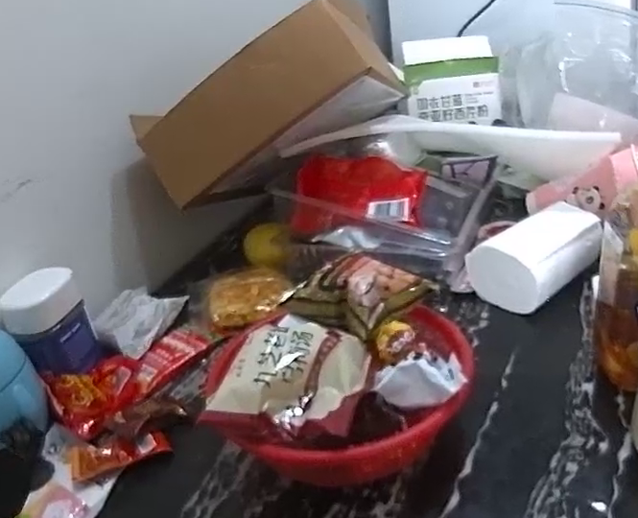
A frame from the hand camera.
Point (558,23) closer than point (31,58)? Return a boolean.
false
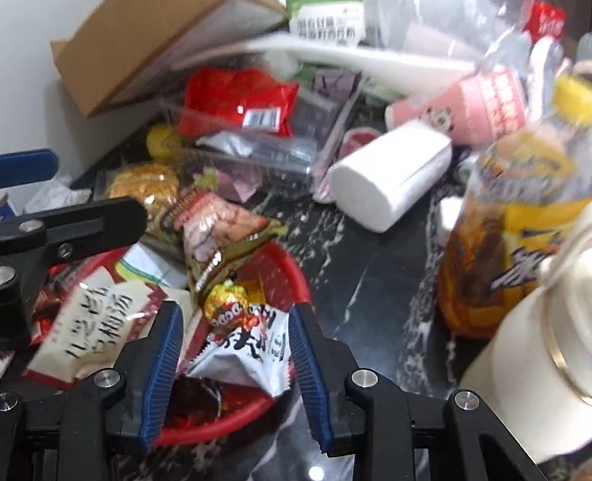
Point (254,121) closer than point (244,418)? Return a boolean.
false
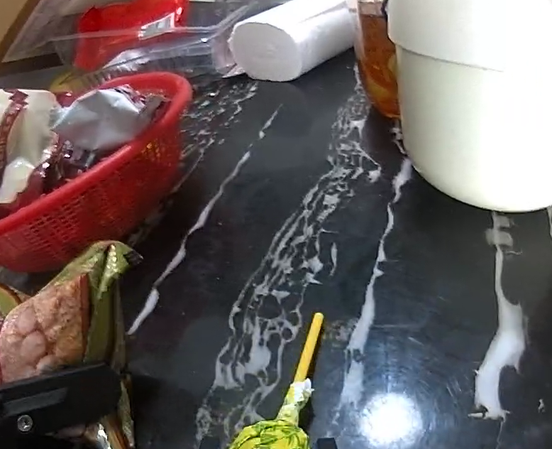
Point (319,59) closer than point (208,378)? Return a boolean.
false
